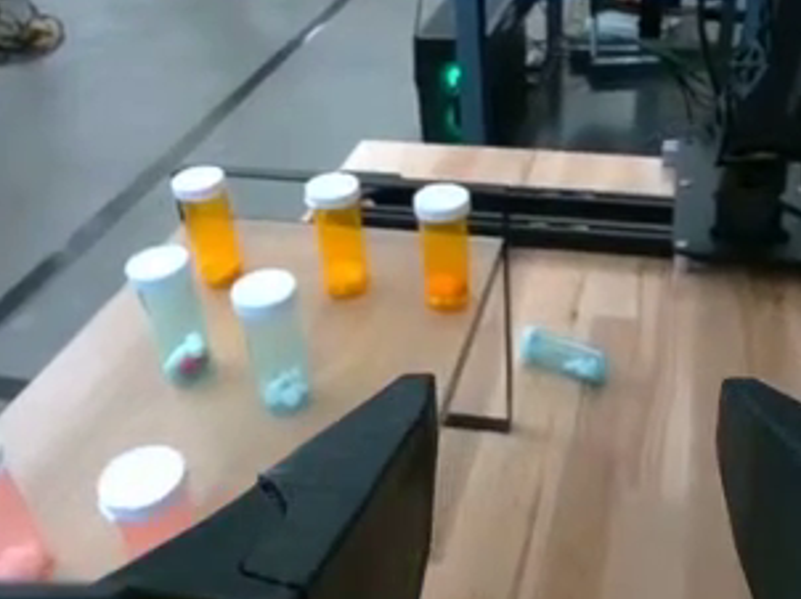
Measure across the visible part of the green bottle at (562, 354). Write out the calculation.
Actual span ≈ 6.4 cm
Edge pixels: (521, 341), (604, 369)
Apparent span = √((604 − 521)² + (369 − 341)²) = 88 px
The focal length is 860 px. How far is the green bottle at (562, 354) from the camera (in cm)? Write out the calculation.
Depth = focal length × actual span ÷ apparent span = 860 × 6.4 ÷ 88 = 62.5 cm
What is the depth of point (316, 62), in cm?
347.3
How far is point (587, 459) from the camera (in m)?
0.546
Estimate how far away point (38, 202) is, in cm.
260.3
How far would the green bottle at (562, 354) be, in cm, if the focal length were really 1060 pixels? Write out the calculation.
Depth = focal length × actual span ÷ apparent span = 1060 × 6.4 ÷ 88 = 77.1 cm
